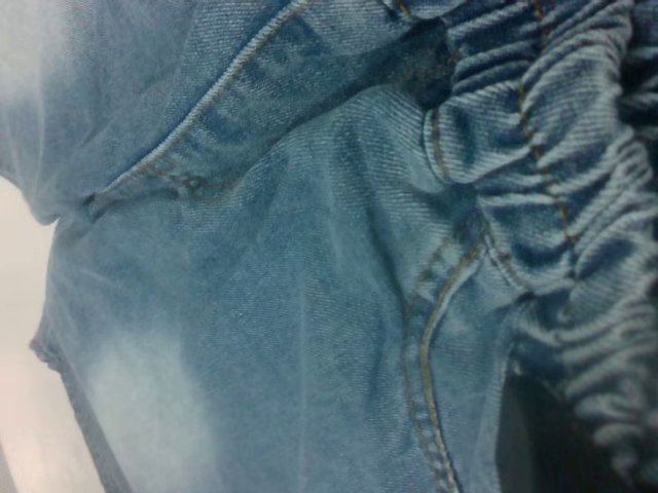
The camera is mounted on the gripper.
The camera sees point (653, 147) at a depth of 116 mm.
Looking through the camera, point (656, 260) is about 116 mm away.
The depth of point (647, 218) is 116 mm.
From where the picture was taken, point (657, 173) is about 115 mm away.
